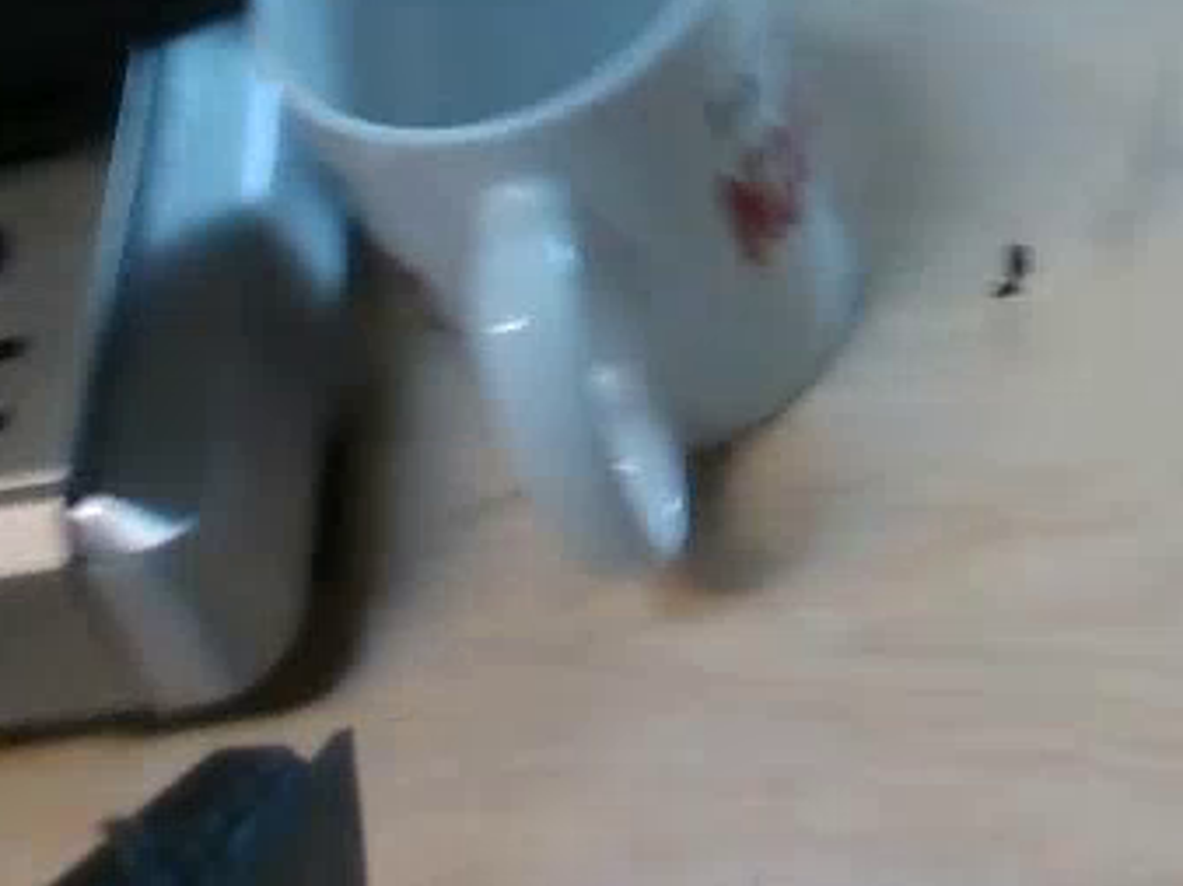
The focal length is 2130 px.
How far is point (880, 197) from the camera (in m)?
0.432
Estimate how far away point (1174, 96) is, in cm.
43.3
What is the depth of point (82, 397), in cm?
36.3
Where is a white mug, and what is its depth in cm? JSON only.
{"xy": [509, 22], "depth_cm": 39.6}
